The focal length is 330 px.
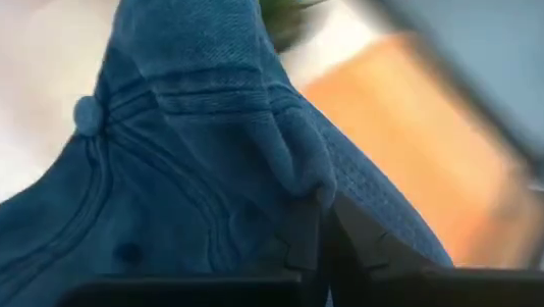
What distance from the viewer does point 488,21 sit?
1.554 meters

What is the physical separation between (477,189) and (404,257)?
0.398 meters

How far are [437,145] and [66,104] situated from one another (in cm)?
40.1

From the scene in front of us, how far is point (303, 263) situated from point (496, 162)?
0.450 meters

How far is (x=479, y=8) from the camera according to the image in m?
1.560

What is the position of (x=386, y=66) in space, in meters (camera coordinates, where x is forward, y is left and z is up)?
(0.411, -0.146, 0.110)

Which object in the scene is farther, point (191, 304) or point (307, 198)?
point (307, 198)

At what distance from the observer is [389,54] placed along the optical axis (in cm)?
41.8

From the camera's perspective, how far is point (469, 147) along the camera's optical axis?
405 mm

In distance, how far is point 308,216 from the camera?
0.084 m

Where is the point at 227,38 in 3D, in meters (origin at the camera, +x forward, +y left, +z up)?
(0.107, 0.014, 0.037)

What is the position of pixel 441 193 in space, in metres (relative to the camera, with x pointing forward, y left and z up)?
(0.376, -0.199, -0.047)

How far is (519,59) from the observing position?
1524mm

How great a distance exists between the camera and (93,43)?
32.8cm

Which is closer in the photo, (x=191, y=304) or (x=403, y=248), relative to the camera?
(x=191, y=304)

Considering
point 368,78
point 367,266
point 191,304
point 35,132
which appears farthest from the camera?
point 368,78

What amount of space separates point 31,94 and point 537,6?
90.20 inches

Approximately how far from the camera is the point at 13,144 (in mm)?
288

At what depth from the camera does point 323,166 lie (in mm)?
102

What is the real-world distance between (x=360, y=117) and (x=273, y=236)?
12.84 inches

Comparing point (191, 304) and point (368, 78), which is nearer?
point (191, 304)

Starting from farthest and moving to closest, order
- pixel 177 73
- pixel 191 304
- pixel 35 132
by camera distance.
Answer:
pixel 35 132 > pixel 177 73 > pixel 191 304

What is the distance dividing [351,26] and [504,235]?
31.9cm
